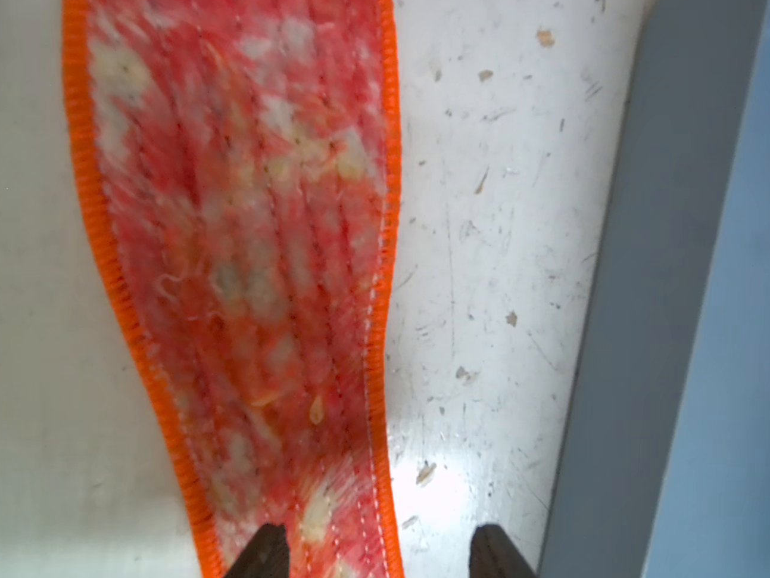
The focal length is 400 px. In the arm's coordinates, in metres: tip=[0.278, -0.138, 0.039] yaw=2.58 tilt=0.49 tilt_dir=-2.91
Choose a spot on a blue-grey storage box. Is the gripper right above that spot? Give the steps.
Blue-grey storage box: pixel (754, 492)
Spot straight below the gripper: (355, 493)
Error right in the picture ≈ 0.196 m
Error up in the picture ≈ -0.040 m
Picture right, in the arm's axes = (cos(yaw), sin(yaw)) = (cos(2.58), sin(2.58)) = (-0.846, 0.533)
Picture up, in the arm's axes = (-sin(yaw), cos(yaw)) = (-0.533, -0.846)
Move = error right × picture right + error up × picture up = 0.196 × (-0.846, 0.533) + (-0.040) × (-0.533, -0.846) = (-0.144, 0.138) m
Target = tip + move = (0.278, -0.138) + (-0.144, 0.138) = (0.134, 0.000) m
Distance to move = √((-0.144)² + 0.138²) = 0.199 m
Lined up (within 0.02 m)? 0.199 ≥ 0.02, so no
